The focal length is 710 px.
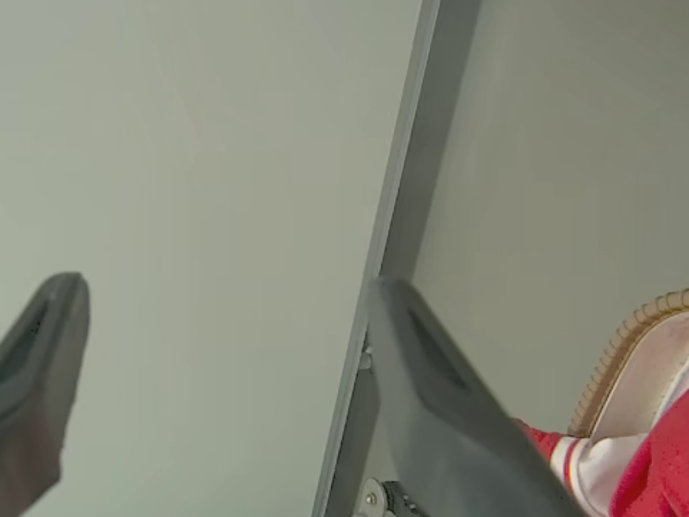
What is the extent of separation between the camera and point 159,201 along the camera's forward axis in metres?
0.65

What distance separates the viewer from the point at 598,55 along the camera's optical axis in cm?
59.9

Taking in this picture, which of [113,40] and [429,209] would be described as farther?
[429,209]

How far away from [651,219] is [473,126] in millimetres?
235

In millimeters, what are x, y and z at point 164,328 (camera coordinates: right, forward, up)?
(-184, 710, -73)

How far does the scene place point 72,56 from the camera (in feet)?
1.82

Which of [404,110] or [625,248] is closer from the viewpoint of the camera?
[625,248]

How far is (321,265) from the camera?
766 mm

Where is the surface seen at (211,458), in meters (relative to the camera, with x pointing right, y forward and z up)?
(-0.154, 0.812, -0.234)

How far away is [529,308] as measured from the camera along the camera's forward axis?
67.2 cm

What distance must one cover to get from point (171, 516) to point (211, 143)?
45.9 cm

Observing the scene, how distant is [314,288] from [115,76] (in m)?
0.32

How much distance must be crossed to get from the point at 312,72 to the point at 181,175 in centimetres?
16.0

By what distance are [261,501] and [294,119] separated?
479 mm

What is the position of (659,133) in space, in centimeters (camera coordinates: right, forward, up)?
(21.8, 54.5, 8.9)

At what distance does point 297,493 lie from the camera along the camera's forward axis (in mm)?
895

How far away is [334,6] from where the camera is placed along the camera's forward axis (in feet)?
2.16

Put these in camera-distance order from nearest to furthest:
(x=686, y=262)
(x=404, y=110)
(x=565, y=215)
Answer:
(x=686, y=262) < (x=565, y=215) < (x=404, y=110)

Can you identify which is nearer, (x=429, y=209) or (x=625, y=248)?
(x=625, y=248)

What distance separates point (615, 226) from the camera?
583mm

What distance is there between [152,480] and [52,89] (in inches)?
18.22

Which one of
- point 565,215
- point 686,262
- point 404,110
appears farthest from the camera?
point 404,110

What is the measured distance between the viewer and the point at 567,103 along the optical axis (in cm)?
63.0
